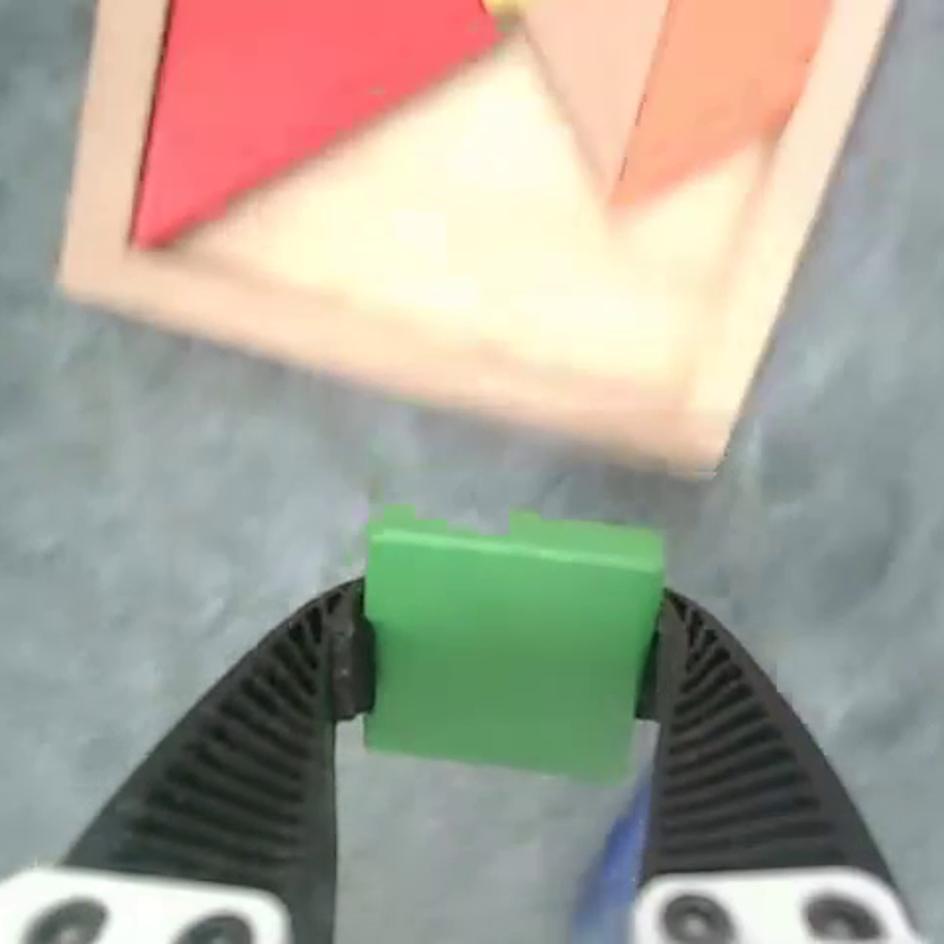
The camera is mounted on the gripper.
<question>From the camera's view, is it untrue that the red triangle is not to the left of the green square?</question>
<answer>yes</answer>
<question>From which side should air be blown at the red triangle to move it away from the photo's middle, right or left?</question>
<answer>right</answer>
